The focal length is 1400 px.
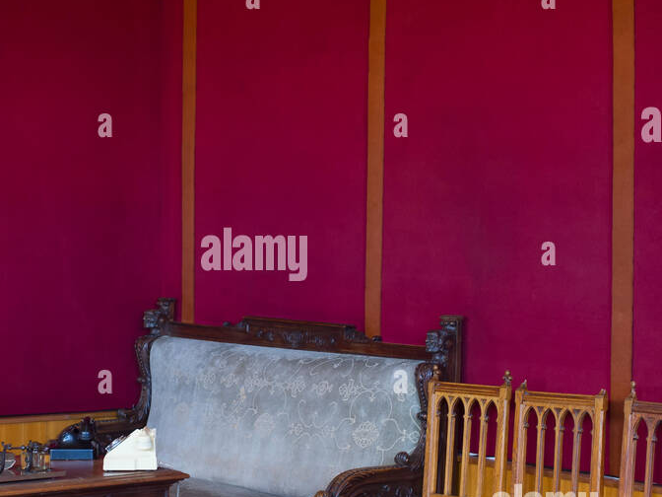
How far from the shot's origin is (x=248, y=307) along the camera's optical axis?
6.95 metres

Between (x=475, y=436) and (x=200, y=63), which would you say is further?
(x=200, y=63)

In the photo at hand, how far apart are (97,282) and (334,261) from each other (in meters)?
1.46

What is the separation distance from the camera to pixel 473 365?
5.82 m

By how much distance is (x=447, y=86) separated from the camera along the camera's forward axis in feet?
19.6

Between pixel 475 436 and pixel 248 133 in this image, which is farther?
pixel 248 133

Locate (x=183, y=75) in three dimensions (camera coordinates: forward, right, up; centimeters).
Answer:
(734, -77, 91)

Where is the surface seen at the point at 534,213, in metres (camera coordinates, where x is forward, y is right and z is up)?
(5.59, 0.80, 0.14)

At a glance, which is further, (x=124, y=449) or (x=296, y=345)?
(x=296, y=345)

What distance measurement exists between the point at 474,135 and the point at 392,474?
1443 millimetres

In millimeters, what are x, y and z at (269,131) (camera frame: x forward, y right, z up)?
(6864, -303, 572)

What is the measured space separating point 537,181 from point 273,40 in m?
1.84

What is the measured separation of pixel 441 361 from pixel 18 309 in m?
2.41

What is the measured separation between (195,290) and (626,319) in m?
2.70

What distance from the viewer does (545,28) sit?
18.3 ft

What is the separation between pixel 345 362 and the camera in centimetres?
606

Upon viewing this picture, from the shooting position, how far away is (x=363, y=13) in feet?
20.9

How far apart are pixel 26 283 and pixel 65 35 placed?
1291 mm

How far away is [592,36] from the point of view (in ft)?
17.7

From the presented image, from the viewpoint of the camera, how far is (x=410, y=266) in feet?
20.0

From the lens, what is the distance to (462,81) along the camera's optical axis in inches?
232
